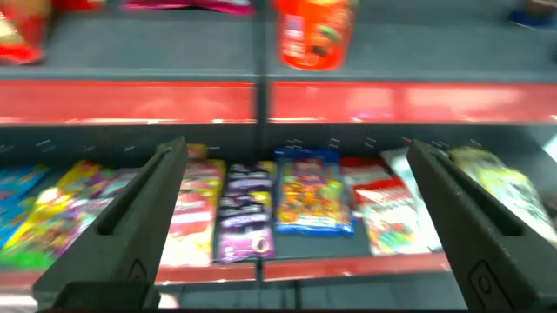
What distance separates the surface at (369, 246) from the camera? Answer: 59.9 centimetres.
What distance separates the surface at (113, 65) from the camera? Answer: 26.4 centimetres.
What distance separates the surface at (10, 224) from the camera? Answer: 60.0 centimetres.
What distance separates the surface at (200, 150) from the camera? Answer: 72.1 centimetres.
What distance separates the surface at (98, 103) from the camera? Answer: 25.6 centimetres.
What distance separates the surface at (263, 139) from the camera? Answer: 71.6 centimetres.
